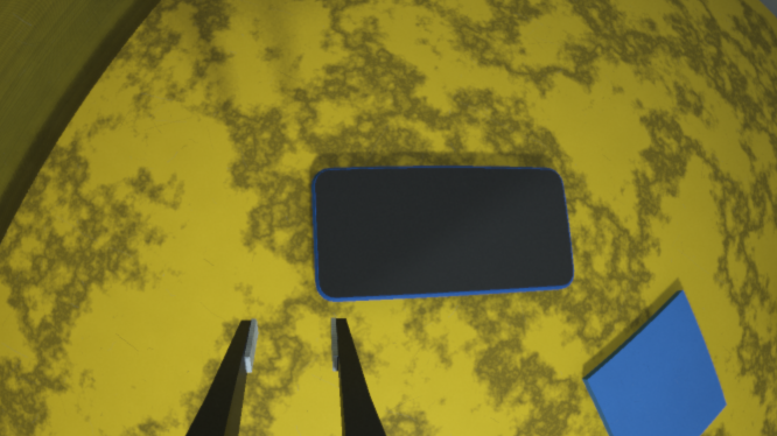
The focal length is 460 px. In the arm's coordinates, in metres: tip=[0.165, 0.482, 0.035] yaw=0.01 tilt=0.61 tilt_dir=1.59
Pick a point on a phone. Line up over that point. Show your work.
Phone: at (439, 231)
Going straight down, the gripper lands at: (302, 324)
Error right in the picture ≈ 0.078 m
Error up in the picture ≈ 0.050 m
Picture right, in the arm's axes = (cos(yaw), sin(yaw)) = (cos(0.01), sin(0.01)) = (1.000, 0.010)
Picture up, in the arm's axes = (-sin(yaw), cos(yaw)) = (-0.010, 1.000)
Move = error right * picture right + error up * picture up = 0.078 * (1.000, 0.010) + 0.050 * (-0.010, 1.000) = (0.077, 0.051) m
Goal = tip + move = (0.165, 0.482) + (0.077, 0.051) = (0.242, 0.533) m
Length of the move = sqrt(0.077^2 + 0.051^2) = 0.092 m
Lined up to begin with (within 0.02 m)? 0.092 >= 0.02, so no
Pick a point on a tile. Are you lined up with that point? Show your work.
Tile: at (657, 393)
Going straight down, the gripper lands at: (302, 324)
Error right in the picture ≈ 0.234 m
Error up in the picture ≈ -0.058 m
Picture right, in the arm's axes = (cos(yaw), sin(yaw)) = (cos(0.01), sin(0.01)) = (1.000, 0.010)
Picture up, in the arm's axes = (-sin(yaw), cos(yaw)) = (-0.010, 1.000)
Move = error right * picture right + error up * picture up = 0.234 * (1.000, 0.010) + (-0.058) * (-0.010, 1.000) = (0.235, -0.056) m
Goal = tip + move = (0.165, 0.482) + (0.235, -0.056) = (0.400, 0.426) m
Length of the move = sqrt(0.235^2 + (-0.056)^2) = 0.242 m
Lined up (within 0.02 m)? 0.242 >= 0.02, so no
